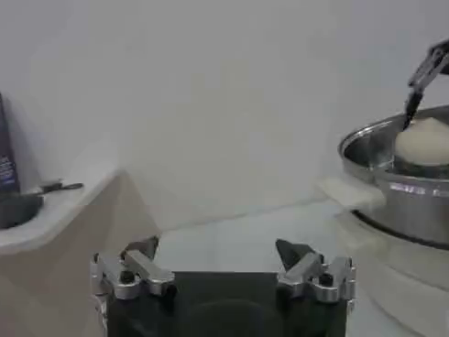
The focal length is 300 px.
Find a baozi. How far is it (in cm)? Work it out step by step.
Pixel: (427, 143)
Endpoints: (427, 118), (427, 165)
Size in pixels = 165 - 118 = 47 px
Actual size: about 6.9 cm
Distance from the camera = focal length * actual size / size in pixels = 300 * 6.9 / 47 = 44.0 cm
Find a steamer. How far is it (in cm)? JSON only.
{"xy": [425, 198], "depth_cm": 29.1}
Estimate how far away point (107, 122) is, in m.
0.750
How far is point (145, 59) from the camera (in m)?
0.697
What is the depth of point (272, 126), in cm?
71.3
